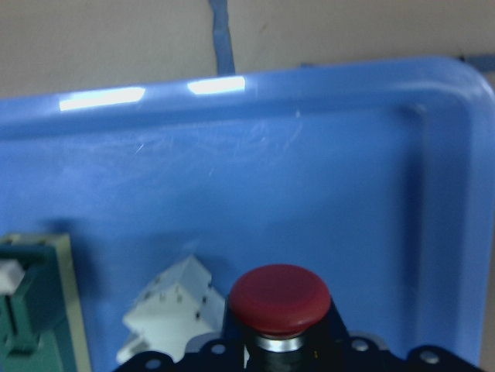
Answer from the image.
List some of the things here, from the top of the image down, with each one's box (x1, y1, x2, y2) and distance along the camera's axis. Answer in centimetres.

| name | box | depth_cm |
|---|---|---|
| blue plastic tray | [0, 58, 495, 372] | 20.3 |
| green electronic component | [0, 235, 91, 372] | 20.3 |
| white plastic part | [117, 256, 225, 363] | 19.4 |
| white plastic part | [0, 260, 25, 295] | 19.2 |

